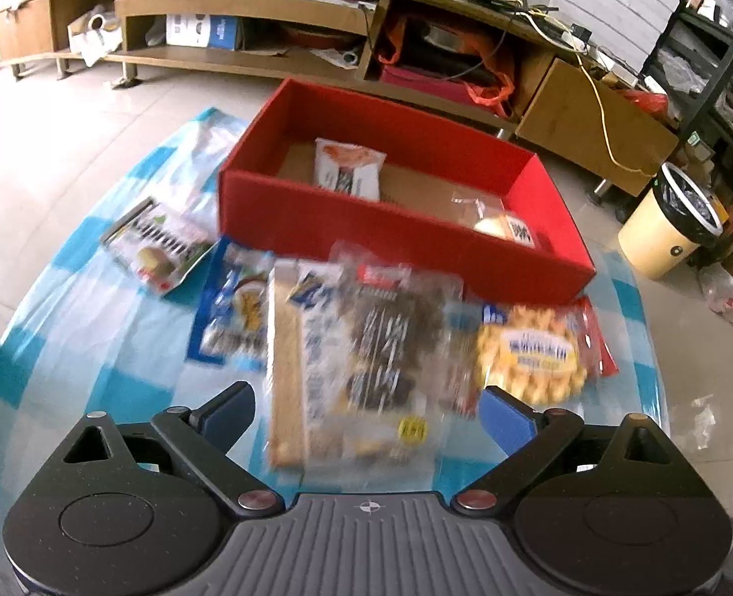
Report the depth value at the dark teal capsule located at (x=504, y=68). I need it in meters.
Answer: no dark teal capsule in this image
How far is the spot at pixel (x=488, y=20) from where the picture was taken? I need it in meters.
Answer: 0.626 m
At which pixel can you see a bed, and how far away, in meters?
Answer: not in the image
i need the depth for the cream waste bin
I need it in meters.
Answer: 0.732 m
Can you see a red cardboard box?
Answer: yes
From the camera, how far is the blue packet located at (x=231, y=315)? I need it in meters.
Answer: 0.223 m
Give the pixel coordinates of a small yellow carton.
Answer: not in this picture
